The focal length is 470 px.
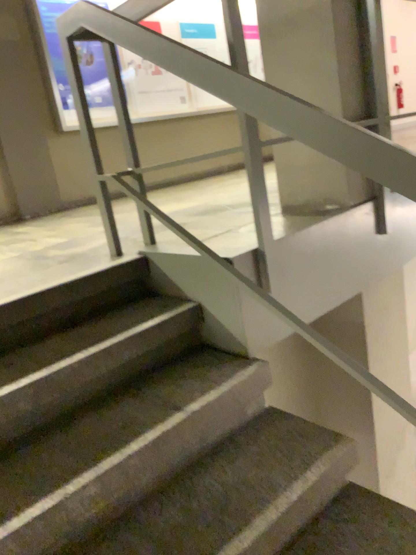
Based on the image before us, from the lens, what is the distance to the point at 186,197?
3.35 meters

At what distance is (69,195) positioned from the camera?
4.74 meters

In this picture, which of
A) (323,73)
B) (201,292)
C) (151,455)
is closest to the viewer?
(151,455)

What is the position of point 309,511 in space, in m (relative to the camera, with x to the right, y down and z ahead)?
(0.26, 0.61, 1.18)

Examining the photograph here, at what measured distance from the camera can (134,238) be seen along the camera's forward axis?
8.16 feet

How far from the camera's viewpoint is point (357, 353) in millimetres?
2109

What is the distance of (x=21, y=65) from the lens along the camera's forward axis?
434 centimetres

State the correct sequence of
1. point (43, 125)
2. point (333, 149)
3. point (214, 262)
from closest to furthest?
point (333, 149) → point (214, 262) → point (43, 125)

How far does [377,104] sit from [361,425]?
4.77 ft

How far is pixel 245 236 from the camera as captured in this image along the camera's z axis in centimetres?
181

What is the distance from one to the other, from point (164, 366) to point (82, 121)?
0.98 m

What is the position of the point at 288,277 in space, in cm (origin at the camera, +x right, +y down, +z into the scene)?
(28, 2, 162)

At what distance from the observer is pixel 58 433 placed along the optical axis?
1265mm

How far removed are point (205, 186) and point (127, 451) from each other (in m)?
2.79

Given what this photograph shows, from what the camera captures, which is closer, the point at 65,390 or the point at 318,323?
the point at 65,390

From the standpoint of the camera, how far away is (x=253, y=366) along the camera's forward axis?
1.52 meters

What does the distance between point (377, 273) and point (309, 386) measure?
671mm

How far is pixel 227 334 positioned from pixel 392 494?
4.84 ft

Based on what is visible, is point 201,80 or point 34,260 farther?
point 34,260

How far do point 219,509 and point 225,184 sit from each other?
2.87 meters

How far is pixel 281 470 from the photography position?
1.24 m

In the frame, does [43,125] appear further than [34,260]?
Yes

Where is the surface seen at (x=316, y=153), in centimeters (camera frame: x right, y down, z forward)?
(46, -49, 196)
